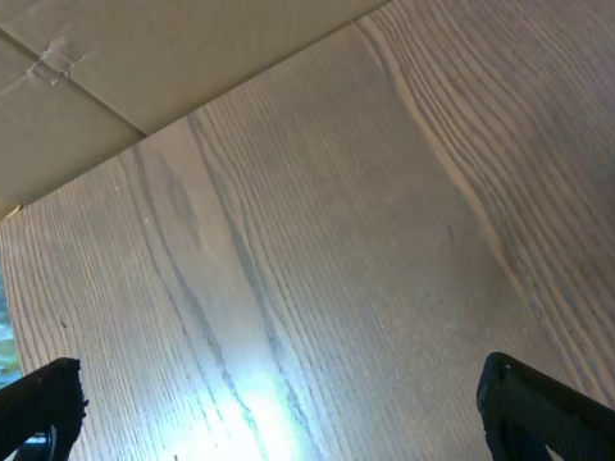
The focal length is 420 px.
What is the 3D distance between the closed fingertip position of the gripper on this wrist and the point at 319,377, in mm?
259

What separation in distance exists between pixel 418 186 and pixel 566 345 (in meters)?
0.16

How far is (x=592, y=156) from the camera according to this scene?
1.116 ft

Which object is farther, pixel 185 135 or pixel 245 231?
pixel 185 135

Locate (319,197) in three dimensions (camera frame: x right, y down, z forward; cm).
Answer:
(1.0, -2.9, 37.3)

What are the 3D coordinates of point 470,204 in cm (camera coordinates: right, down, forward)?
(13.1, -2.1, 34.9)

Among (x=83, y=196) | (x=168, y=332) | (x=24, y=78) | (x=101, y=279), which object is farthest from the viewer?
(x=83, y=196)

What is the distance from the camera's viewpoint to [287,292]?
1.179 ft

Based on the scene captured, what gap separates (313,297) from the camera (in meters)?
0.35

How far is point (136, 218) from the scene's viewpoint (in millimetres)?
404

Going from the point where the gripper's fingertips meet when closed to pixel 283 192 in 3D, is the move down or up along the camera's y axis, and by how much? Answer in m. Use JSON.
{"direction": "up", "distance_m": 0.068}

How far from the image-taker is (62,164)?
400mm

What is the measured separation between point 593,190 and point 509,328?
0.12 meters

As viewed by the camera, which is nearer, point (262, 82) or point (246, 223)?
point (246, 223)

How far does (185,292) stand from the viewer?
37.7cm

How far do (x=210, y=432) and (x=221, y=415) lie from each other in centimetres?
1.6

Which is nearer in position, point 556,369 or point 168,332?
point 556,369

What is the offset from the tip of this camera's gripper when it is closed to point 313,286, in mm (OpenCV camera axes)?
(13, 14, 262)

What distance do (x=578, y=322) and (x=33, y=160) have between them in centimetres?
48.4

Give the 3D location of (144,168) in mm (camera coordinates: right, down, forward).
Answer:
(-168, -64, 415)

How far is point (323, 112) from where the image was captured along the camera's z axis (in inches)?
15.42

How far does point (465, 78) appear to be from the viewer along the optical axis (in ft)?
1.23

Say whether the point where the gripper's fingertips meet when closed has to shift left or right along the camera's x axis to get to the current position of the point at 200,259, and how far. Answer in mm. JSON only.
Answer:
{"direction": "left", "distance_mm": 91}

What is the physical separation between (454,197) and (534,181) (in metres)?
0.06

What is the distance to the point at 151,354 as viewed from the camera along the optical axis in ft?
1.21

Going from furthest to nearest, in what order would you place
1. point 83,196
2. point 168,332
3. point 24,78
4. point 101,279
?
point 83,196, point 101,279, point 168,332, point 24,78

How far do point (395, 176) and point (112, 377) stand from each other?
31.5 cm
